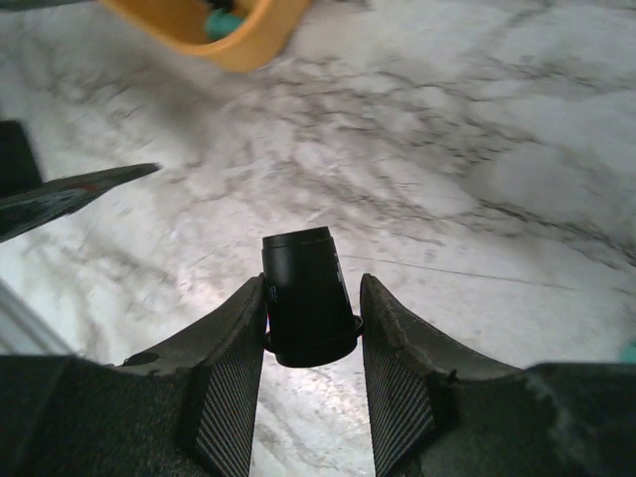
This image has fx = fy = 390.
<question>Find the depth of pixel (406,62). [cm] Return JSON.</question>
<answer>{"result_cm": 27.9}</answer>
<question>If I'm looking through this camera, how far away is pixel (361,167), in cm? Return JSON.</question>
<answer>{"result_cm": 28.8}</answer>
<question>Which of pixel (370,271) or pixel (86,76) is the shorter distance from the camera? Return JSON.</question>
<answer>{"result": "pixel (370,271)"}</answer>
